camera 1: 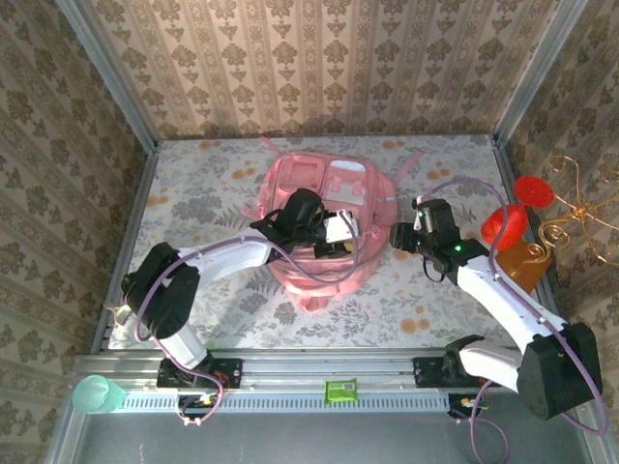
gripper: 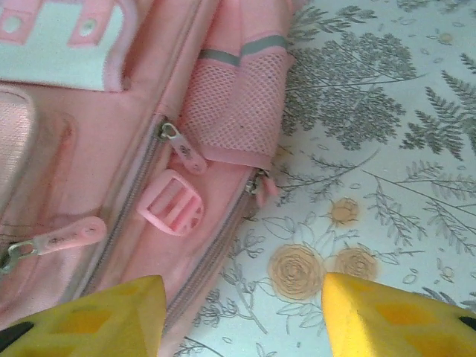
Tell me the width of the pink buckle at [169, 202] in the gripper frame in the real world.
About 0.038 meters, judging by the image.
